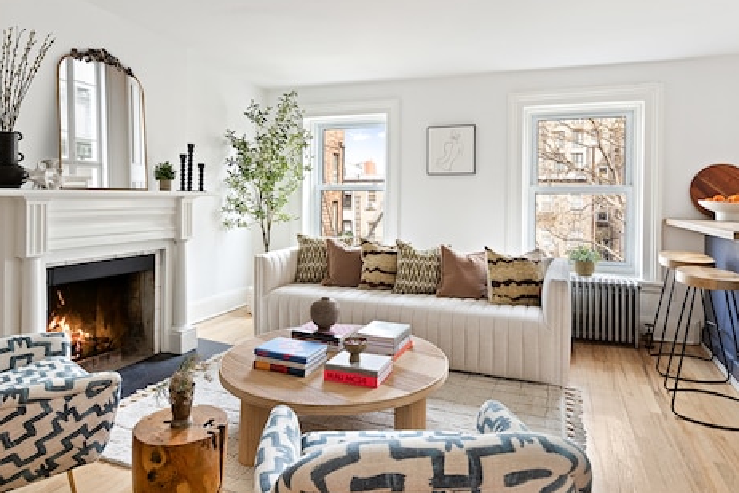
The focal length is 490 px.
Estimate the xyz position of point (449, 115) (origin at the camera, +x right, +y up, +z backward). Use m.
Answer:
(0.76, 1.27, -4.69)

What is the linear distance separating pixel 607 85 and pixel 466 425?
3.23m

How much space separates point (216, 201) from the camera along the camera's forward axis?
15.0 ft

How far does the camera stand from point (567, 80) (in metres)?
4.34

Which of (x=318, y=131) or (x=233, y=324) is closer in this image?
(x=233, y=324)

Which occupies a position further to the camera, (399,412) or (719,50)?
(719,50)

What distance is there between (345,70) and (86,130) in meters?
2.32

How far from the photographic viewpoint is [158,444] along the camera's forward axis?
59.2 inches

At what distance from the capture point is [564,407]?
9.35 feet

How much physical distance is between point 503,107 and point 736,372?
105 inches

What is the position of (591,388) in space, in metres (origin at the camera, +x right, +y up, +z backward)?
(1.37, -0.87, -3.17)

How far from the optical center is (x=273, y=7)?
9.92ft

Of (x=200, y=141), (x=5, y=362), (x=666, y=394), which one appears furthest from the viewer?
(x=200, y=141)

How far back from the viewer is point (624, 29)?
3.38m

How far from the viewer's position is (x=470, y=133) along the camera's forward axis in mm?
4622

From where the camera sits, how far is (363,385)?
2.14m

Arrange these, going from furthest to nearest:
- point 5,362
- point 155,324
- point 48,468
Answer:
point 155,324 > point 5,362 > point 48,468

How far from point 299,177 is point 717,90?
12.3ft

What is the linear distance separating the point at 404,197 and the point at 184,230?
2.17m

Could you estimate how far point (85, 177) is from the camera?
9.49 ft

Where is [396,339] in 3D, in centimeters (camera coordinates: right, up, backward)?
(13, -45, -246)

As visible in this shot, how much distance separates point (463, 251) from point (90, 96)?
10.9 ft

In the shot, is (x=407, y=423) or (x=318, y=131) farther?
(x=318, y=131)
